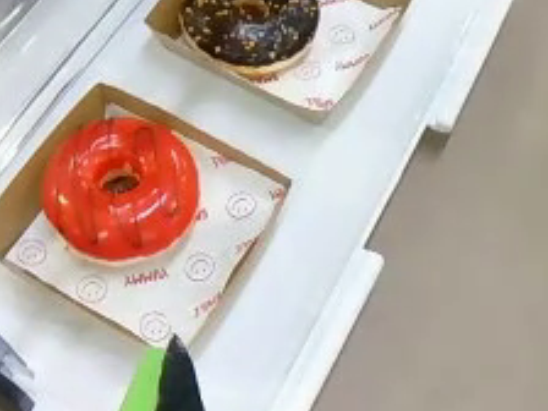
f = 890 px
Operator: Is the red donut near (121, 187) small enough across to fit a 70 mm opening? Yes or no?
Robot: no
